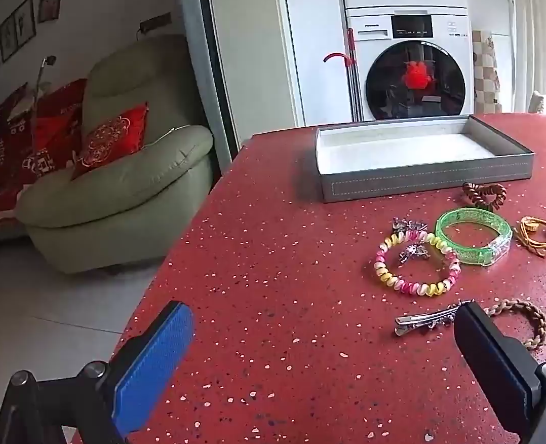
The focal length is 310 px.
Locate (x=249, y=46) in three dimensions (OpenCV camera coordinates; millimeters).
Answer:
(-110, -668, 1071)

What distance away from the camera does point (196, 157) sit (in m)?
1.100

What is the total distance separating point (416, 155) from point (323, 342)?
32.4 cm

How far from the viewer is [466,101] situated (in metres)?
1.235

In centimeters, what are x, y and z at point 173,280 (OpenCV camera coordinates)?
(-9.6, 5.5, 28.6)

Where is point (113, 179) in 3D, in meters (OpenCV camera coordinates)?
(-0.604, -0.150, 1.056)

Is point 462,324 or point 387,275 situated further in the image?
point 387,275

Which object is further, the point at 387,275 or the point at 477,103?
the point at 477,103

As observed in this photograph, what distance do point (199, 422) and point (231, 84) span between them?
47.84 inches

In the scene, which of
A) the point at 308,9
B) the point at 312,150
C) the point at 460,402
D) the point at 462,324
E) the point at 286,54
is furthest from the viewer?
the point at 308,9

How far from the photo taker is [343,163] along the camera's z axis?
0.428m

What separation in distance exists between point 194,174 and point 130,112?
62.4 centimetres

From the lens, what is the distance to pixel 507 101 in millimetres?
1288

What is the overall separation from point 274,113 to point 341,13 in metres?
0.595

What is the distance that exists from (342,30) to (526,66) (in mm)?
894

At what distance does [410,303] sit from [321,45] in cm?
139.9

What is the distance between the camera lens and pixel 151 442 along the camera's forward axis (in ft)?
0.482

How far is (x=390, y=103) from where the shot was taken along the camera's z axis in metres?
1.331

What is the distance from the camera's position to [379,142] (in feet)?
1.579

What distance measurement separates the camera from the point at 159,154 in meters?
1.020

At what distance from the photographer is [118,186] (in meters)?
1.050

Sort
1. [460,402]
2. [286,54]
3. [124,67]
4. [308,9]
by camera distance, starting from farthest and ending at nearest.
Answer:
1. [124,67]
2. [308,9]
3. [286,54]
4. [460,402]
